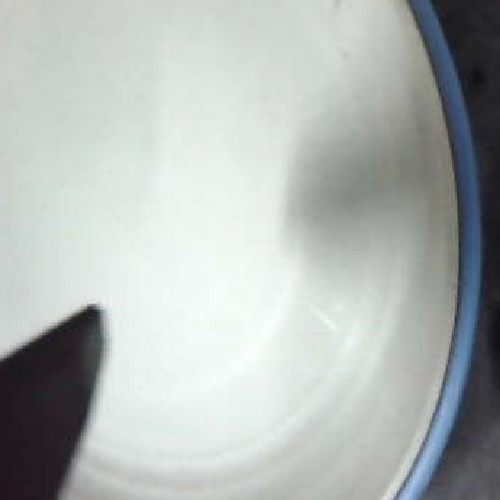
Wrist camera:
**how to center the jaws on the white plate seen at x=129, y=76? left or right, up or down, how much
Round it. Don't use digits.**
five centimetres to the left, three centimetres up

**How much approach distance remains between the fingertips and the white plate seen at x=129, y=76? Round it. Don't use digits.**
seven centimetres

